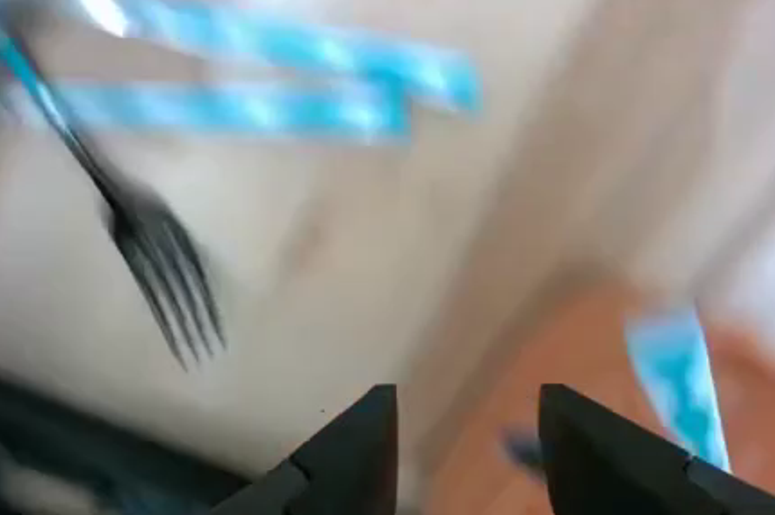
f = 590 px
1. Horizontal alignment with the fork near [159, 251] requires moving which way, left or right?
Left
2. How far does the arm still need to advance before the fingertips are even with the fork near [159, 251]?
Around 0.083 meters
